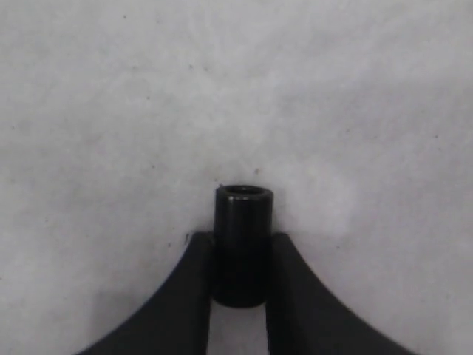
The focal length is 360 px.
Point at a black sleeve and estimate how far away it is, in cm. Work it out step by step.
Pixel: (244, 214)
Edge pixels: (239, 307), (244, 185)
Apparent size = √((244 - 239)² + (307 - 185)²) = 122 px
Physical size ≈ 3.7 cm
Depth = focal length · physical size / apparent size = 360 · 3.7 / 122 = 10.9 cm
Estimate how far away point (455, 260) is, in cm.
12.0
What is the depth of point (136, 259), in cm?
11.6
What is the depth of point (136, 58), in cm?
10.5
